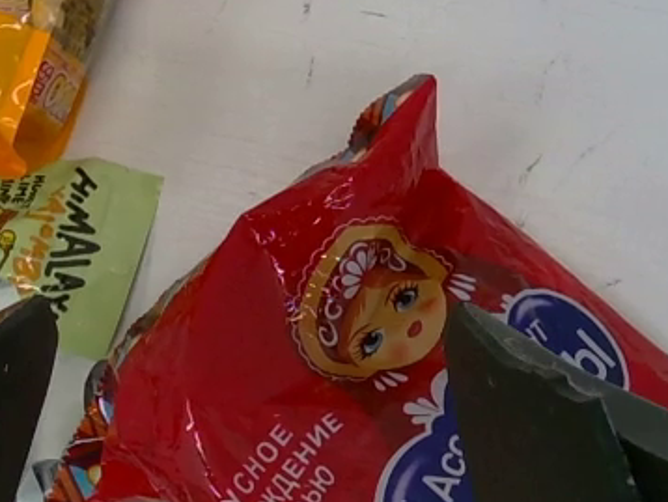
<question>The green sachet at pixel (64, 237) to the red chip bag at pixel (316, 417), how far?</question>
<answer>14.8 centimeters.</answer>
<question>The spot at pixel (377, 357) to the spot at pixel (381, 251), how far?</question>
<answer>3.9 centimeters.</answer>
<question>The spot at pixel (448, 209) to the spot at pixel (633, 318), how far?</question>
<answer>9.6 centimeters.</answer>
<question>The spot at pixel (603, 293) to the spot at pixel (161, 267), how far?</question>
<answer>19.3 centimeters.</answer>
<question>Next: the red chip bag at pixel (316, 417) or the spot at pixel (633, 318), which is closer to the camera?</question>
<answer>The red chip bag at pixel (316, 417).</answer>
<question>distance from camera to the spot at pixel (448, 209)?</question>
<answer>29.2 centimeters.</answer>
